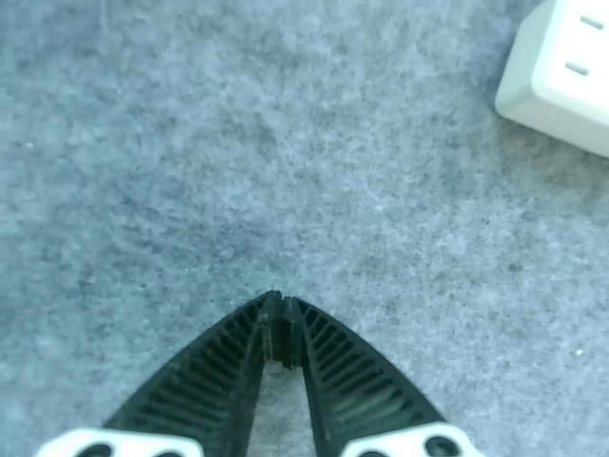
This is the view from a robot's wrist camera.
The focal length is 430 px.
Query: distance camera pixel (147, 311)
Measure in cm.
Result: 12.2 cm
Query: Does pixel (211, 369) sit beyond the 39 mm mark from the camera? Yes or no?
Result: Yes
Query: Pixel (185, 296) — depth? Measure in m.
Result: 0.123 m
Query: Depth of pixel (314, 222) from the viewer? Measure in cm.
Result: 12.5 cm
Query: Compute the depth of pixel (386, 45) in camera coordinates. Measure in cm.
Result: 12.5 cm
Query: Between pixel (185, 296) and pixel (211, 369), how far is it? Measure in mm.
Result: 35 mm
